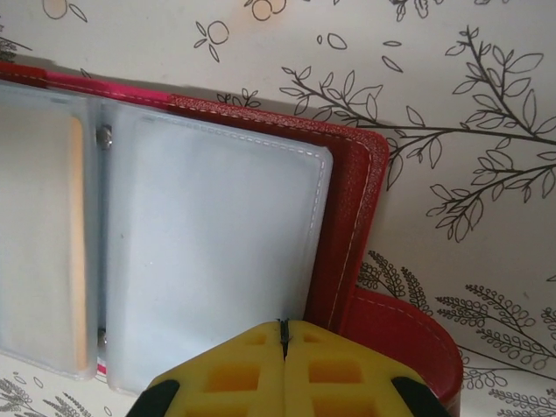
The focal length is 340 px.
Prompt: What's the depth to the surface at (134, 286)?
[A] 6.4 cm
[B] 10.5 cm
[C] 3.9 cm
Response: [B]

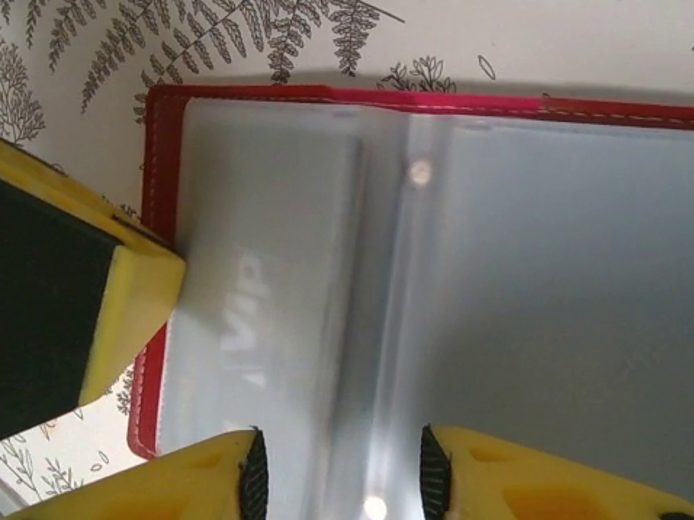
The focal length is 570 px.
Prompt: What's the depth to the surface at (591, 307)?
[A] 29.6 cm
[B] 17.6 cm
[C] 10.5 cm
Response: [C]

